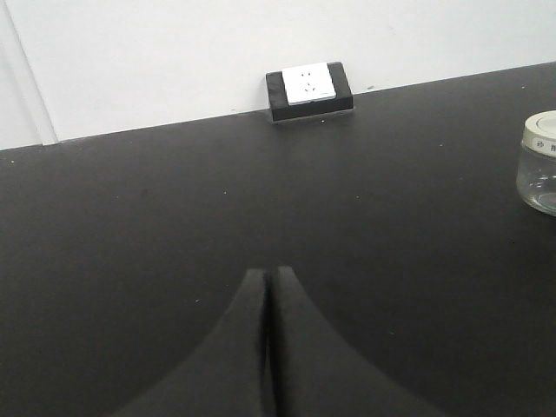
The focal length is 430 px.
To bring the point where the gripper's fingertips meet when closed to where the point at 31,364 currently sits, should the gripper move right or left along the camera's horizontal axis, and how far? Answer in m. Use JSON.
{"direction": "left", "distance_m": 0.179}

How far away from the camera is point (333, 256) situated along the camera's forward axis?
1.271 ft

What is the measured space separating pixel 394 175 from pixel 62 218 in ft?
1.35

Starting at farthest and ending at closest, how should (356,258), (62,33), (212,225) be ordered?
(62,33) > (212,225) > (356,258)

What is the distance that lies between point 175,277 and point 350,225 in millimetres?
177

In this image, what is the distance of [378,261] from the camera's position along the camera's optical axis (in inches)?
14.64

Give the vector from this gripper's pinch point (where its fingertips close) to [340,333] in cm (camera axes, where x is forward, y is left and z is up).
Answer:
(18.5, -5.0, -7.4)

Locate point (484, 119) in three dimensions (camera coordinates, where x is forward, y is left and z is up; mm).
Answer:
(632, -314, 100)

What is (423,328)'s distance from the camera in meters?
0.30

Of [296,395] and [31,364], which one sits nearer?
[296,395]

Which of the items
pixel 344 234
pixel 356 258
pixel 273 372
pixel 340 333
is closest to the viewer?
pixel 273 372

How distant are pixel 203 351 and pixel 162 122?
804 mm

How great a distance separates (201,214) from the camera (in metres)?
0.50

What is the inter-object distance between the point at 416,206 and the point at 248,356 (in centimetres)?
40.1

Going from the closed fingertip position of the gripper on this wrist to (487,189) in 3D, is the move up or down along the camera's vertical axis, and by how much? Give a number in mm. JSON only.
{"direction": "up", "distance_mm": 28}

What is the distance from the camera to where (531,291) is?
12.44 inches

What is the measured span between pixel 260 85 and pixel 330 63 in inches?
5.46

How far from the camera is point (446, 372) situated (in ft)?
0.87

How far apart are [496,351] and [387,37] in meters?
0.66

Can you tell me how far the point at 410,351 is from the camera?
28.3cm

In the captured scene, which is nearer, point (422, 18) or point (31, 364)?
point (31, 364)

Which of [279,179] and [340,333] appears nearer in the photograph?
[340,333]

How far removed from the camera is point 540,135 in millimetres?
371

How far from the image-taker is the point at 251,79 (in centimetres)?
81.9

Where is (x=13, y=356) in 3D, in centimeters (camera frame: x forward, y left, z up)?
(33.0, 19.8, -13.0)

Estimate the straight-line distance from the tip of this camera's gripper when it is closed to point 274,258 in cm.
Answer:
27.9

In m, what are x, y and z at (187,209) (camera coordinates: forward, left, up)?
(0.510, 0.099, -0.026)
